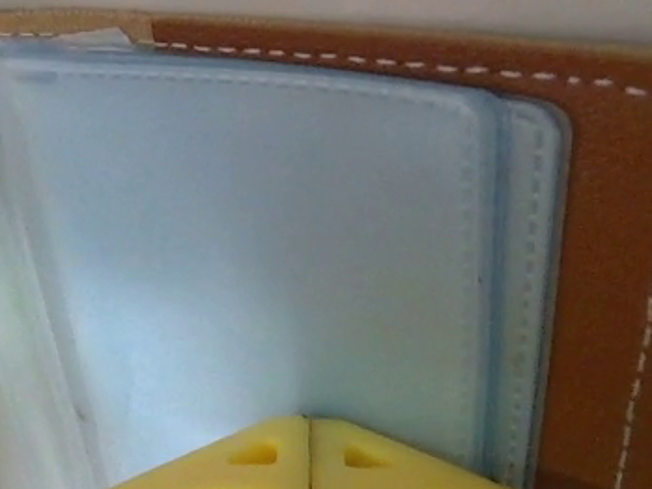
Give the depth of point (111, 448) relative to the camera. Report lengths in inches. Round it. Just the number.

5

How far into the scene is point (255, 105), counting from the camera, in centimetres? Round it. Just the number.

7

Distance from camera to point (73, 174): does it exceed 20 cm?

nope

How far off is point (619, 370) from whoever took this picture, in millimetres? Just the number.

75

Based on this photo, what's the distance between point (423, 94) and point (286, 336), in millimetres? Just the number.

35

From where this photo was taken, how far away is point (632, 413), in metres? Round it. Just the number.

0.08

